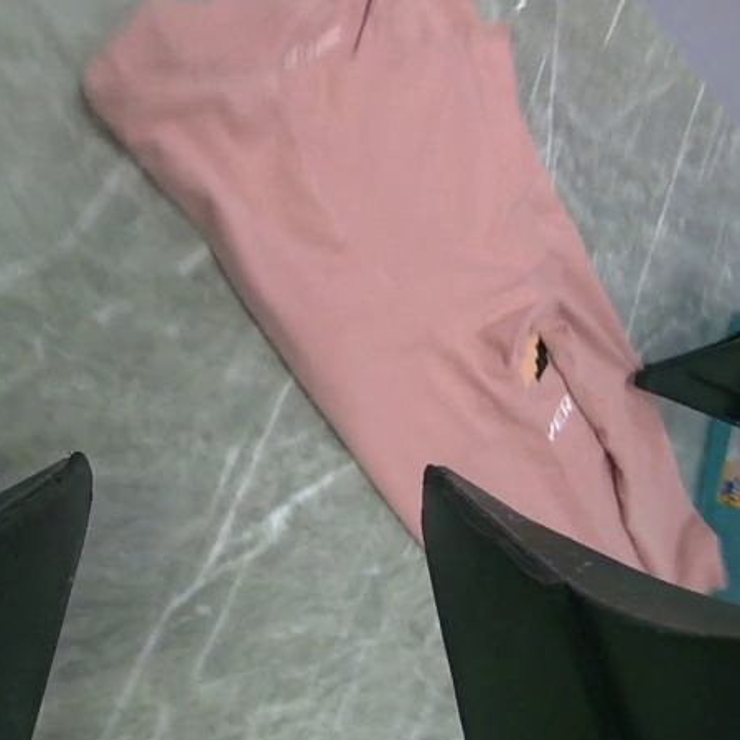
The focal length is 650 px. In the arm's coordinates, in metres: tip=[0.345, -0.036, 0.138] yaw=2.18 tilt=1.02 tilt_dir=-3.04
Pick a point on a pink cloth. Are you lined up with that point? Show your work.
Pink cloth: at (365, 185)
Where the gripper would land if lowered vertically: (57, 430)
Error right in the picture ≈ 0.161 m
Error up in the picture ≈ 0.123 m
Picture right, in the arm's axes = (cos(yaw), sin(yaw)) = (cos(2.18), sin(2.18)) = (-0.572, 0.820)
Picture up, in the arm's axes = (-sin(yaw), cos(yaw)) = (-0.820, -0.572)
Move = error right * picture right + error up * picture up = 0.161 * (-0.572, 0.820) + 0.123 * (-0.820, -0.572) = (-0.193, 0.062) m
New position = tip + move = (0.345, -0.036) + (-0.193, 0.062) = (0.152, 0.026) m
Distance to move = sqrt((-0.193)^2 + 0.062^2) = 0.203 m
Lined up (within 0.02 m)? 0.203 >= 0.02, so no
